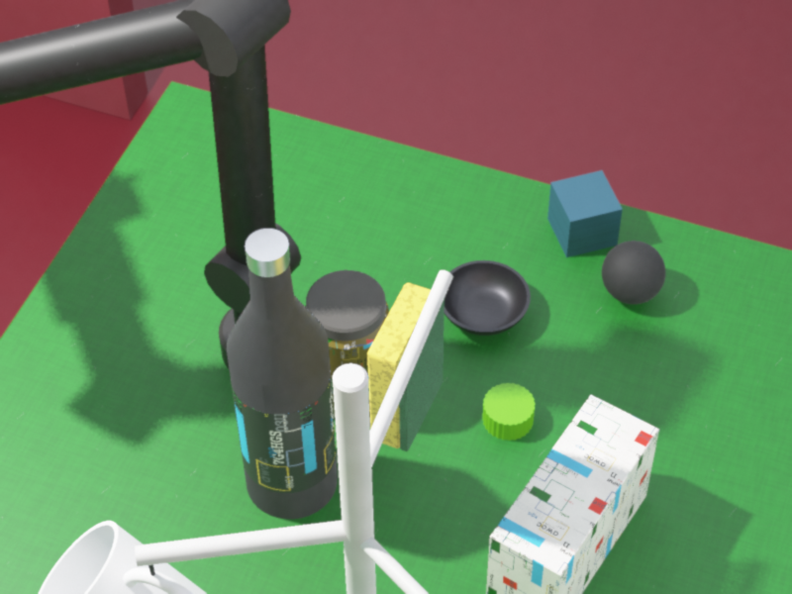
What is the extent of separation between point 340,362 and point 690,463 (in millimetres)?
306

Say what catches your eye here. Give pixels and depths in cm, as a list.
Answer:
- cube (584, 213): 152.8 cm
- bowl (486, 297): 152.7 cm

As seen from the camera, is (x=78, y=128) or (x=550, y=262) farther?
(x=78, y=128)

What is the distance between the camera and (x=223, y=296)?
1405mm

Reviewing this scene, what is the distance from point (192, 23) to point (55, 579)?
413 mm

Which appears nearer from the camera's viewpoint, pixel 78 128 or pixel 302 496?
pixel 302 496

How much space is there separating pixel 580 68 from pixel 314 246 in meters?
1.391

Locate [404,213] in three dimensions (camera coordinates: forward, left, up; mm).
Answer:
(1596, -8, 79)

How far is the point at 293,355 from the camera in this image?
1.236 metres

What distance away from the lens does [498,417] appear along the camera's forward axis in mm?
1422

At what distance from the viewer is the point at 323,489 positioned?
1377mm

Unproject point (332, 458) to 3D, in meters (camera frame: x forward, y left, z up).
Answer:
(1.365, 0.051, -0.130)

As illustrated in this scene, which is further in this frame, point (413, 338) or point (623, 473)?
point (623, 473)

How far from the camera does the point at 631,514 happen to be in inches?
54.20

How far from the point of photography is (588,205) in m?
1.533

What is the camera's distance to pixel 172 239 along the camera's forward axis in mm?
1579

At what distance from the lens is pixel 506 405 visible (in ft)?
4.690

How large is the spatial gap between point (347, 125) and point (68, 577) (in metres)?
1.629
